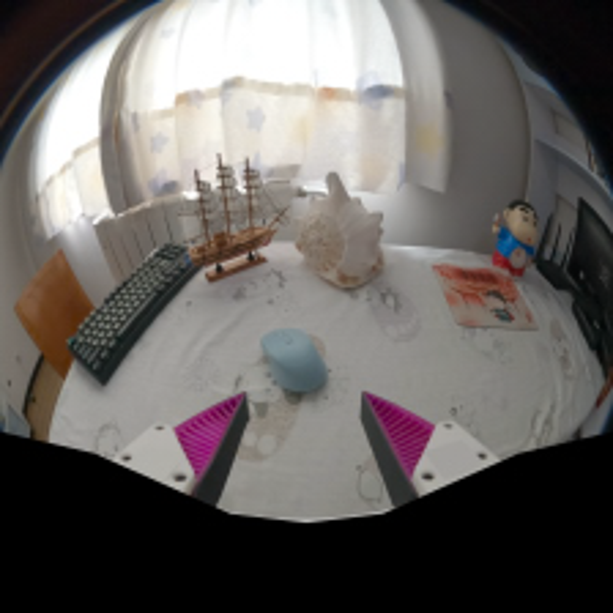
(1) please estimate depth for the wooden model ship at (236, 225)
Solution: approx. 41.8 centimeters
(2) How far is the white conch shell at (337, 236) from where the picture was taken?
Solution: approx. 39.8 centimeters
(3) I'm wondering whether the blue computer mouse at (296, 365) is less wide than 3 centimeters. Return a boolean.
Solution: false
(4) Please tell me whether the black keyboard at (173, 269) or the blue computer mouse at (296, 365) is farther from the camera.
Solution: the black keyboard
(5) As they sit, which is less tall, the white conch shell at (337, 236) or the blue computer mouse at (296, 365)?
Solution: the blue computer mouse
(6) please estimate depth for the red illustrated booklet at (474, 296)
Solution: approx. 40.6 centimeters
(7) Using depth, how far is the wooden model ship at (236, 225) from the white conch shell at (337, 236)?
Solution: approx. 18.8 centimeters
